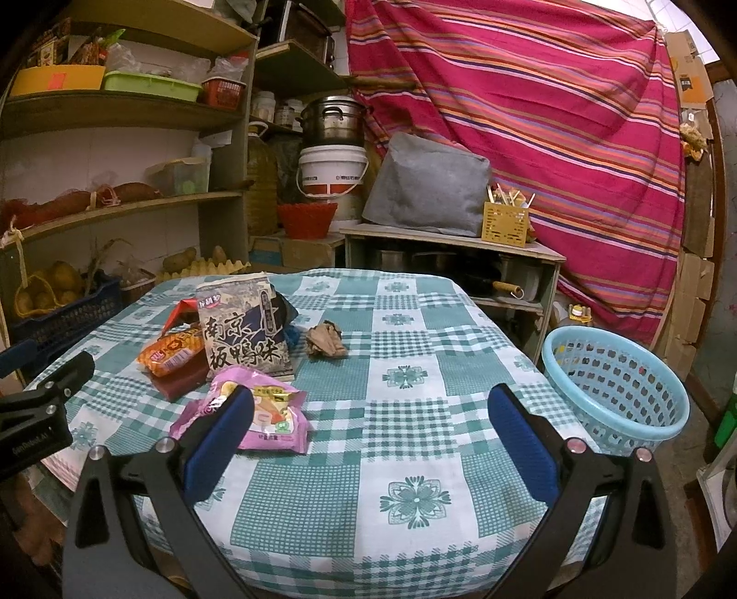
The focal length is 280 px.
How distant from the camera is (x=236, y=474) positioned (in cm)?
16.8

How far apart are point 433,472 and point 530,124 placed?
135.1cm

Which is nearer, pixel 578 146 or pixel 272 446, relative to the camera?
pixel 272 446

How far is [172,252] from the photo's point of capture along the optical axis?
2.854ft

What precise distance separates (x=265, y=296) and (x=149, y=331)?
26.1 cm

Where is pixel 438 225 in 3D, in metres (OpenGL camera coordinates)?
(0.243, 0.274, -0.959)

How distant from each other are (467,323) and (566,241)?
99.2cm

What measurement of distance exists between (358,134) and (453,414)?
116.5cm

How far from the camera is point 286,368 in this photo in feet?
0.938

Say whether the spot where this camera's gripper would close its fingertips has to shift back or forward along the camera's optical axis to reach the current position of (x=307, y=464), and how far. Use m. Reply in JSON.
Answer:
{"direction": "forward", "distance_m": 0.058}

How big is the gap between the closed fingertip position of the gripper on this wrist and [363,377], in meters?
0.173

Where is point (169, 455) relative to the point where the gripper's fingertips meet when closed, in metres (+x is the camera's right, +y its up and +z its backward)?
(-0.057, -0.006, 0.073)

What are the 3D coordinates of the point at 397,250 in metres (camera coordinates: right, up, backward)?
(0.106, 0.197, -1.060)

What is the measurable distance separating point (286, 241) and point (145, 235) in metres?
0.524

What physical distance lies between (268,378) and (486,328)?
0.318 metres

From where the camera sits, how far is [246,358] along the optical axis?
0.269m

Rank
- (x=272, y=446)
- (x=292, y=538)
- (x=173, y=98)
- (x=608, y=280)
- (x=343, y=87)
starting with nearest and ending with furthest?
(x=292, y=538), (x=272, y=446), (x=173, y=98), (x=608, y=280), (x=343, y=87)

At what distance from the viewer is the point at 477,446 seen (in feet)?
0.666

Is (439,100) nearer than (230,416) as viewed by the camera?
No

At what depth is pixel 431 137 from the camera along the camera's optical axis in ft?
3.500

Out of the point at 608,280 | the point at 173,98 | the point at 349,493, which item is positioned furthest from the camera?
the point at 608,280

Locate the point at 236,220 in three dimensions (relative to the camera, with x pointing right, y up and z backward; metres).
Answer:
(-0.478, 0.294, -0.915)

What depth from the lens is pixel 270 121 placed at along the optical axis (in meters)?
1.045

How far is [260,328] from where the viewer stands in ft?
0.934

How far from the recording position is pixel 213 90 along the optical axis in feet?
1.985

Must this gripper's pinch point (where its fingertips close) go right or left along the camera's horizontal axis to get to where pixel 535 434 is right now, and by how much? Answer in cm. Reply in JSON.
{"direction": "right", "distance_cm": 5.1}

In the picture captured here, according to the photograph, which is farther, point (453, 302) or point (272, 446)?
point (453, 302)
